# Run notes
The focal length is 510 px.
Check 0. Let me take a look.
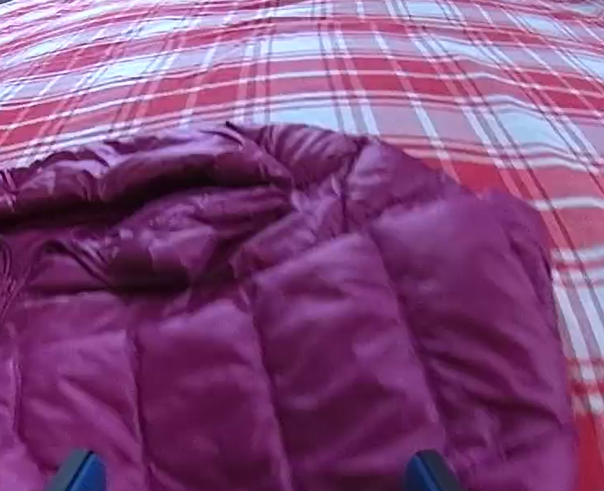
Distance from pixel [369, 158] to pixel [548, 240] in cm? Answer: It's about 10.3 cm.
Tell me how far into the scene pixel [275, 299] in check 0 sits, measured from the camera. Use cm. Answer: The camera is 16.1 cm from pixel [275, 299] in check 0.
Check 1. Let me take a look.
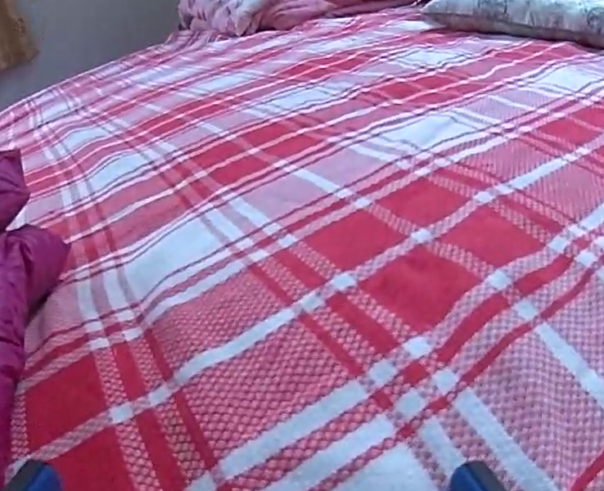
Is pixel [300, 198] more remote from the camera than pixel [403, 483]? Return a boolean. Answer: True
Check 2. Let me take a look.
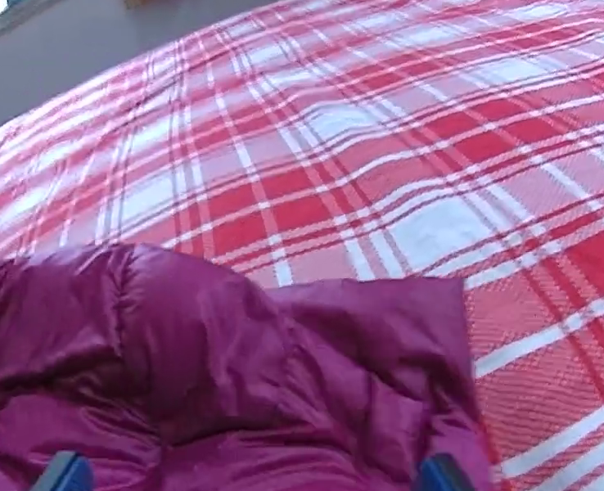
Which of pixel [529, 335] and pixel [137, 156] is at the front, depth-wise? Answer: Pretty sure it's pixel [529, 335].
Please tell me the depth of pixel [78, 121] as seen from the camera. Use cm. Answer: 76.6 cm from the camera.
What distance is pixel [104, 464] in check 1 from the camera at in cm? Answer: The camera is 12.7 cm from pixel [104, 464] in check 1.
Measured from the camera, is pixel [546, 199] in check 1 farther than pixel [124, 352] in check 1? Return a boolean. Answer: True
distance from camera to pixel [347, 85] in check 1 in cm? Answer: I'd estimate 43.0 cm.
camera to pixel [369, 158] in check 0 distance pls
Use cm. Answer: Around 23.3 cm.
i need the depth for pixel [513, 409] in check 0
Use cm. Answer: Pixel [513, 409] in check 0 sits about 12.7 cm away.
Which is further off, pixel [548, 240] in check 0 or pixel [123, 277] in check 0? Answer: pixel [548, 240] in check 0
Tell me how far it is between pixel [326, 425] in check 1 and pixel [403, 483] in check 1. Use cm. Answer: Approximately 2.7 cm.
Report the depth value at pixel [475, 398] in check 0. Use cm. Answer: Its depth is about 13.1 cm.
